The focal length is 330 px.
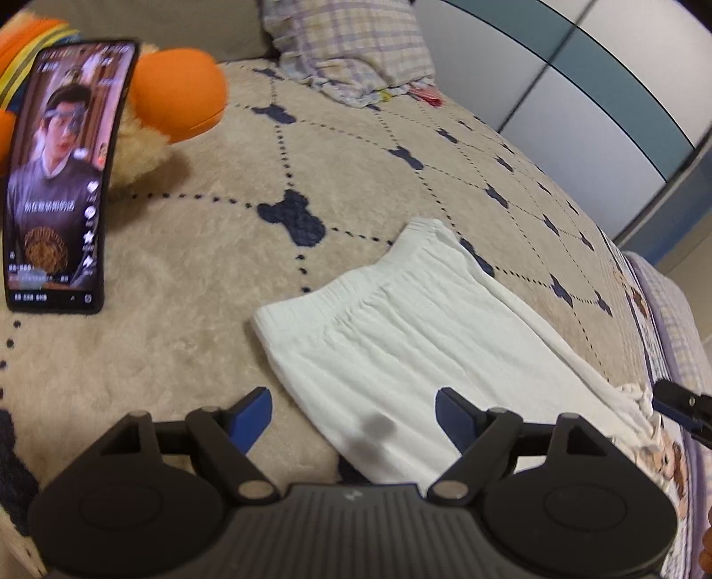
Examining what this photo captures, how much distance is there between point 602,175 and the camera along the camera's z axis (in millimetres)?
1232

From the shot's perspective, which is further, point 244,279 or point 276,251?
point 276,251

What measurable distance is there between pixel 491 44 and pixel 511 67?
154 mm

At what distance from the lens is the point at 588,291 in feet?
1.71

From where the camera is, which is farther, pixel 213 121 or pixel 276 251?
pixel 276 251

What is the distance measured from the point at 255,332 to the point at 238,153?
0.20 metres

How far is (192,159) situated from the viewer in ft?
0.83

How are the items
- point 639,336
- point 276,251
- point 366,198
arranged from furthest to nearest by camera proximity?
1. point 639,336
2. point 366,198
3. point 276,251

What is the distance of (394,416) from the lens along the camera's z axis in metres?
0.20

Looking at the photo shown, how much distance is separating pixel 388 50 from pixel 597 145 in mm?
1300

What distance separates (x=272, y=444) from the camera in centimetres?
15.6

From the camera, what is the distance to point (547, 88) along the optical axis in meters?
1.14

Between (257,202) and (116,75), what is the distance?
0.16m

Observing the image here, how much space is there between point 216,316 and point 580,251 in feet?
2.58

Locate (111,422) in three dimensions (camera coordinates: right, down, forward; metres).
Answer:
(-0.117, 0.052, 0.123)

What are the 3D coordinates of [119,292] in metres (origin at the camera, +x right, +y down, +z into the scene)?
(-0.138, -0.013, 0.161)

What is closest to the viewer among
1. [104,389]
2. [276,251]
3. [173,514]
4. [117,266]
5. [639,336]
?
[173,514]

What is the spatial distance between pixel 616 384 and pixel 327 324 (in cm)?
45.1

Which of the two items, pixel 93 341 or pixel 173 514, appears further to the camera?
pixel 93 341

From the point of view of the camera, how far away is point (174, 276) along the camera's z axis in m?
0.18

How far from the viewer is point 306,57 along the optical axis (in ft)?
1.64

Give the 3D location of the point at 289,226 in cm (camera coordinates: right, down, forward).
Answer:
(-5.1, -6.9, 25.4)

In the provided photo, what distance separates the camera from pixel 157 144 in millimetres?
152
